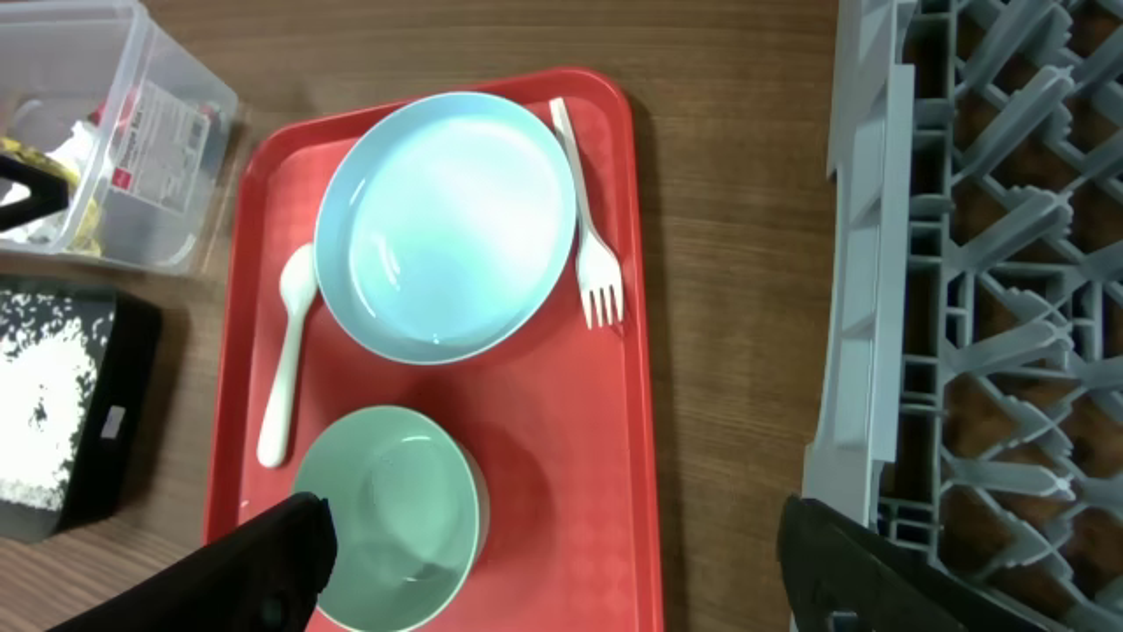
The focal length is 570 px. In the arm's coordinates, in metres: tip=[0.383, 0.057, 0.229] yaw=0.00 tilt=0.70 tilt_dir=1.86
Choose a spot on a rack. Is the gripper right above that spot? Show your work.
Rack: at (864, 316)
Where the gripper would land: (654, 473)
Offset right in the image ≈ 0.093 m
Offset up in the image ≈ 0.065 m
Image right, in the arm's axes = (cos(yaw), sin(yaw)) = (cos(0.00), sin(0.00)) = (1.000, 0.000)
Image up, in the arm's axes = (-sin(yaw), cos(yaw)) = (0.000, 1.000)
Move = offset right · image right + offset up · image up = 0.093 · (1.000, 0.000) + 0.065 · (0.000, 1.000) = (0.093, 0.065) m
Goal = tip + move = (0.383, 0.057) + (0.093, 0.065) = (0.476, 0.122) m
Length of the move = √(0.093² + 0.065²) = 0.113 m
Lined up (within 0.02 m)? 0.113 ≥ 0.02, so no
